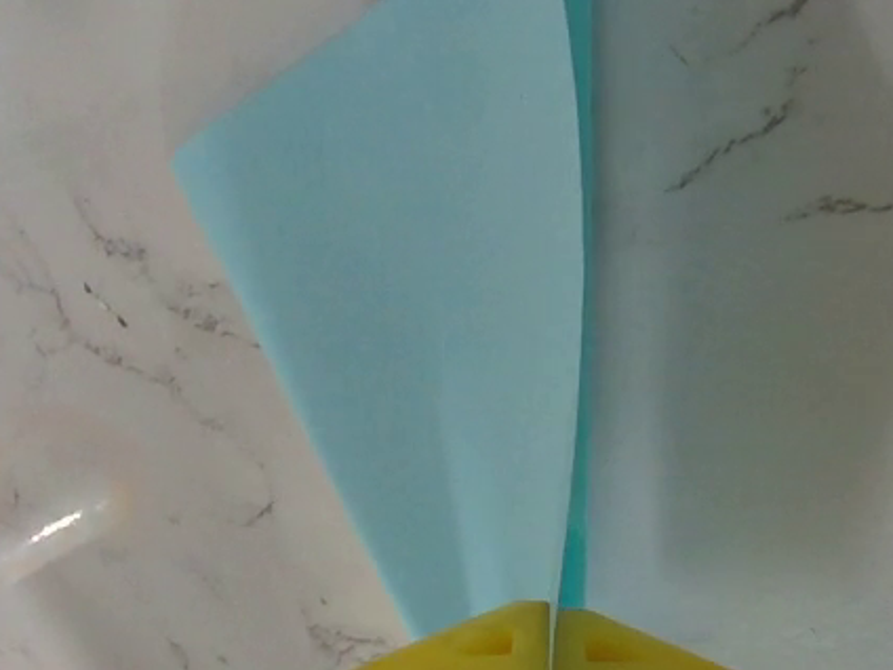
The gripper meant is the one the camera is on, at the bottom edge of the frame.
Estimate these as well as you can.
[request] Vertically, in the tool's frame, how far is it from the tool tip's line to the paper at (439, 281) in centimeters? Round it.
[reply] Up by 3 centimetres.
[request] How far forward is the paper at (439, 281), measured from the fingertips along where the gripper points in centimeters? Round it.
[reply] About 4 centimetres.
[request] need to line the fingers up with the paper at (439, 281), which way, left or right?
[reply] Left.
